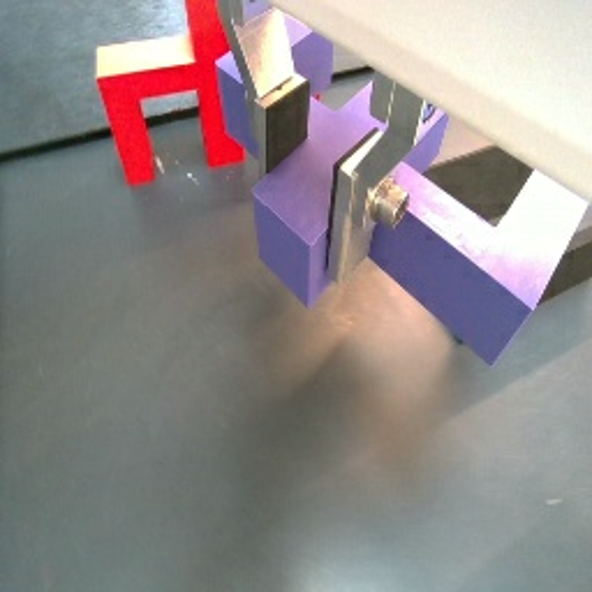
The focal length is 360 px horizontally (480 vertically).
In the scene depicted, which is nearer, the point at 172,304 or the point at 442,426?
the point at 442,426

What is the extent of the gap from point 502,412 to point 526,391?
21 mm

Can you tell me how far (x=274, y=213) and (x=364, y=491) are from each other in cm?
11.9

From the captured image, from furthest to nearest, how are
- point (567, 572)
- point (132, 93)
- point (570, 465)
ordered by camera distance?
point (132, 93) > point (570, 465) > point (567, 572)

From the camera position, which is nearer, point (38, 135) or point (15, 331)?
point (15, 331)

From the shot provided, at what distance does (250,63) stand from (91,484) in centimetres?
17.0

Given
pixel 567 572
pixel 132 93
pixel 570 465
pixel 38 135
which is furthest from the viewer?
pixel 38 135

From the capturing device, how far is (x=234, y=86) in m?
0.192

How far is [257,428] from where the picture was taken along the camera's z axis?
0.660ft

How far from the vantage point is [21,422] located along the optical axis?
0.196 meters

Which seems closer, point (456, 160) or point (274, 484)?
point (274, 484)

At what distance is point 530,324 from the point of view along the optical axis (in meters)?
0.242

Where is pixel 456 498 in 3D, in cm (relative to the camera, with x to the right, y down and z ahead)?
(8.9, 7.9, 19.0)

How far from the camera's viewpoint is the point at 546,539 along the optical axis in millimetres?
183

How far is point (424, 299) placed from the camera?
0.161 meters

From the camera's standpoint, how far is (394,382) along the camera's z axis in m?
0.218

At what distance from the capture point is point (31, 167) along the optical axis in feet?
0.936

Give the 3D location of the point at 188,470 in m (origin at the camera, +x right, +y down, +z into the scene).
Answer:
(-0.053, 0.068, 0.189)

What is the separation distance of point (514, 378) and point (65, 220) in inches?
12.44

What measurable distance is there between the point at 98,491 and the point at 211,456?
5.7cm

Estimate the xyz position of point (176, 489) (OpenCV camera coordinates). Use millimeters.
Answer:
(-58, 73, 185)

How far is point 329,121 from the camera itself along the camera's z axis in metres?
0.171

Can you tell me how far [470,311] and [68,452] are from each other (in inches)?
8.02
